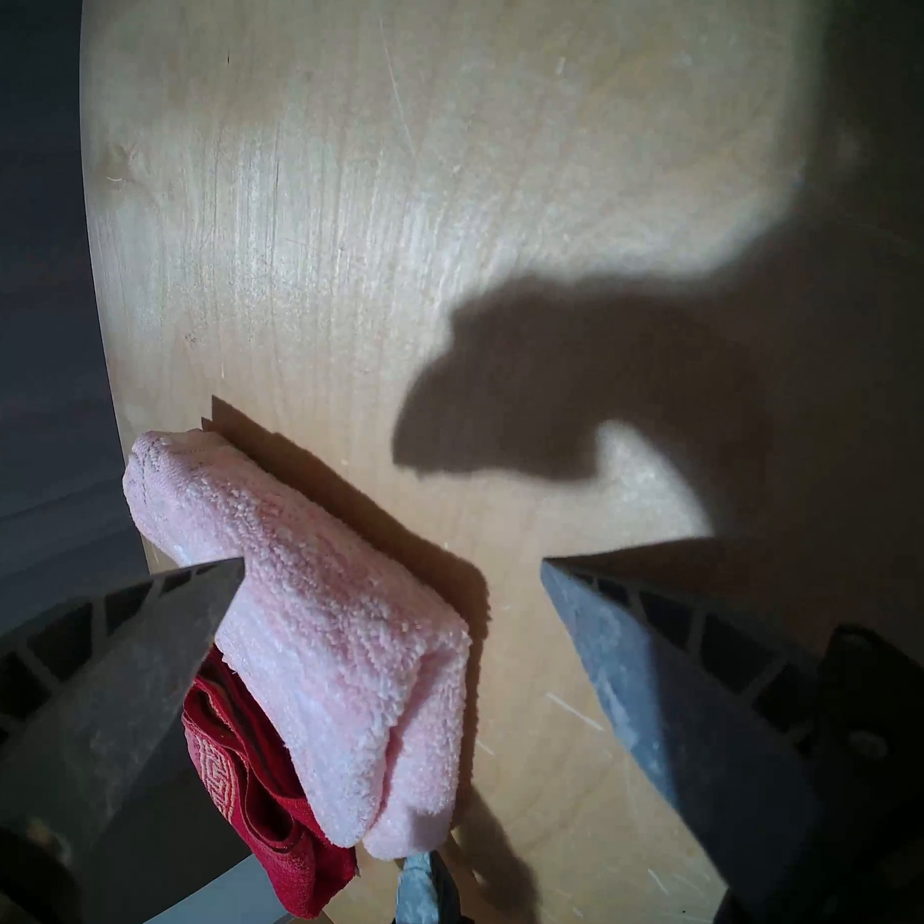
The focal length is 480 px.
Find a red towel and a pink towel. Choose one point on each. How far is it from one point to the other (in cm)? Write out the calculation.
Red towel: pixel (321, 868), depth: about 29.9 cm
Pink towel: pixel (348, 653), depth: about 13.5 cm
Difference in the image plane: about 25.3 cm
Depth difference = 29.9 - 13.5 = 16.4 cm
Distance = sqrt(difference in the image plane^2 + depth difference^2) = sqrt(25.3^2 + 16.4^2) = 30.2 cm
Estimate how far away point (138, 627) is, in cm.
7.3
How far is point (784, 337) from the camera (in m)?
0.067
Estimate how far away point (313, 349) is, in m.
0.158
